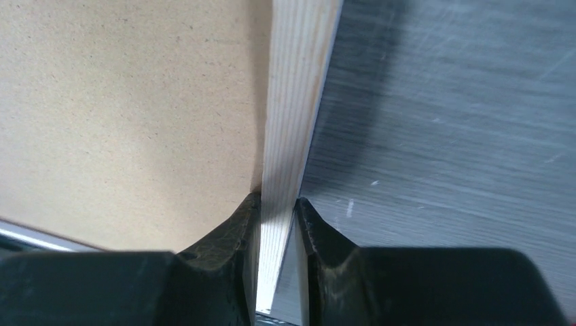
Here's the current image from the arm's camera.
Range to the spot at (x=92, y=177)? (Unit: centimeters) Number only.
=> 17.8
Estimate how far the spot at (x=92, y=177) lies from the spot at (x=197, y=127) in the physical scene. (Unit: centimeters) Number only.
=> 10.2
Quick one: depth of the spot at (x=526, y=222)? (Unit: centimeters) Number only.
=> 12.7
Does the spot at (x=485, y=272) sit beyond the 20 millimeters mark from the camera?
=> yes
